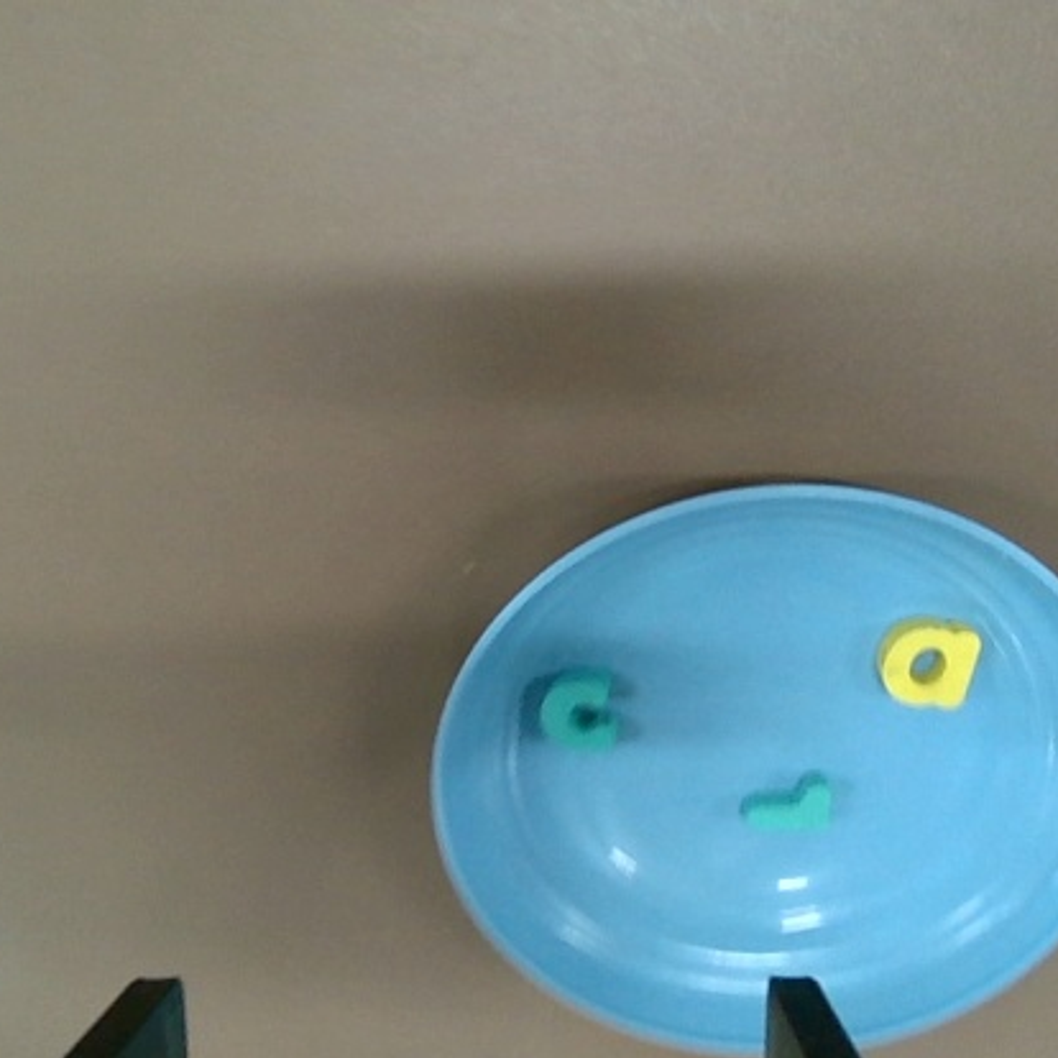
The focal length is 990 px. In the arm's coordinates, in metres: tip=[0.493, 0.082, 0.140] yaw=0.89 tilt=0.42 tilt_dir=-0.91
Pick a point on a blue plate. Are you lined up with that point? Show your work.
Blue plate: pixel (691, 798)
Spot straight below the gripper: (549, 625)
Error right in the image ≈ 0.043 m
Error up in the image ≈ -0.062 m
Image right, in the arm's axes = (cos(yaw), sin(yaw)) = (cos(0.89), sin(0.89)) = (0.629, 0.777)
Image up, in the arm's axes = (-sin(yaw), cos(yaw)) = (-0.777, 0.629)
Move = error right * image right + error up * image up = 0.043 * (0.629, 0.777) + (-0.062) * (-0.777, 0.629) = (0.075, -0.006) m
Target = tip + move = (0.493, 0.082) + (0.075, -0.006) = (0.568, 0.076) m
Length of the move = sqrt(0.075^2 + (-0.006)^2) = 0.075 m
Lined up (within 0.02 m)? 0.075 >= 0.02, so no
